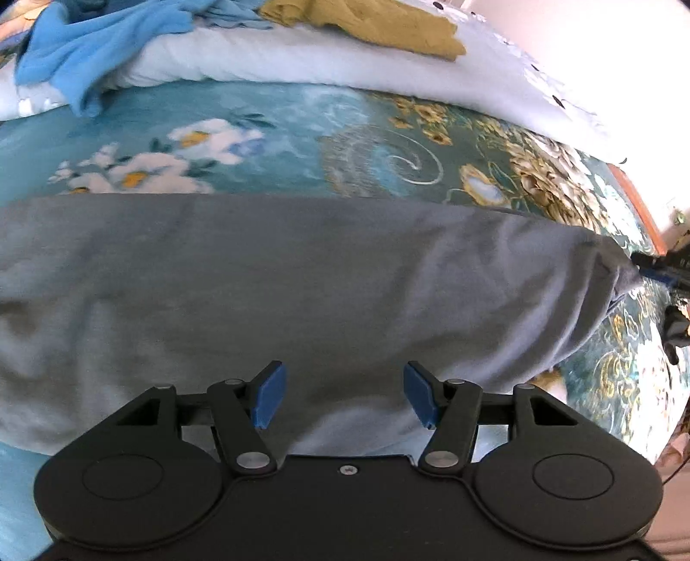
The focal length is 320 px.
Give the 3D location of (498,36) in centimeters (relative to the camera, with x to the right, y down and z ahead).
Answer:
(61.0, -103.8, 91.2)

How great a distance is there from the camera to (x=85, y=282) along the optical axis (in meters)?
0.163

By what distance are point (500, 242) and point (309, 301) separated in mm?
204

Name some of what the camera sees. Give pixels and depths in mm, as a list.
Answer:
- grey knit garment (302, 281): 233 mm
- teal floral bedspread (268, 125): 313 mm

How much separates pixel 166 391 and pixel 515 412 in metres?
0.101

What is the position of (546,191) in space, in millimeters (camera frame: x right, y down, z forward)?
(312, -155, 429)

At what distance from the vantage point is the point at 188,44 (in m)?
0.273

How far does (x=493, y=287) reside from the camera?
0.276m

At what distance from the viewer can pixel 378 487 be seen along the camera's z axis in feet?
0.172

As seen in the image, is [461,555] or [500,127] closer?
[461,555]

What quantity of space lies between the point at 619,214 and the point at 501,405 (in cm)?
76.1

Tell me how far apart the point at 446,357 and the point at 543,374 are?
0.138 m

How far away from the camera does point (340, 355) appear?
209 millimetres

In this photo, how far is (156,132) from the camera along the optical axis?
270 mm

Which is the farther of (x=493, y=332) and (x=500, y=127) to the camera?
(x=500, y=127)

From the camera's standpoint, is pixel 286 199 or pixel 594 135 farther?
pixel 594 135

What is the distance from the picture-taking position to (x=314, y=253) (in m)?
0.248

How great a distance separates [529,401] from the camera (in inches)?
3.09
